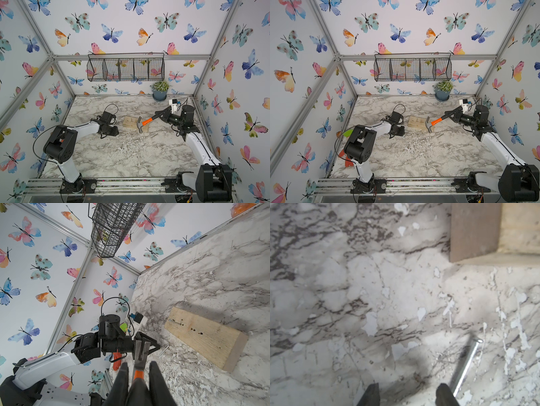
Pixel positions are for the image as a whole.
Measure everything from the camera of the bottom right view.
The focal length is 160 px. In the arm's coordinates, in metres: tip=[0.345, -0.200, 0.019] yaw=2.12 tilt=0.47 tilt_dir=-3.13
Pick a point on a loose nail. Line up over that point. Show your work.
Loose nail: at (467, 364)
Where the gripper would land: (401, 384)
Gap right in the image ≈ 0.045 m
Gap up in the image ≈ 0.009 m
Image right, in the arm's axes = (cos(yaw), sin(yaw)) = (cos(2.12), sin(2.12)) = (-0.522, 0.853)
Image up, in the arm's axes = (-sin(yaw), cos(yaw)) = (-0.853, -0.522)
Move = gap right × image right + gap up × image up = 0.045 × (-0.522, 0.853) + 0.009 × (-0.853, -0.522) = (-0.031, 0.034) m
New position = tip + move = (0.345, -0.200) + (-0.031, 0.034) = (0.314, -0.166) m
Distance to move = √((-0.031)² + 0.034²) = 0.046 m
Lined up before moving (within 0.02 m)? 0.046 ≥ 0.02, so no
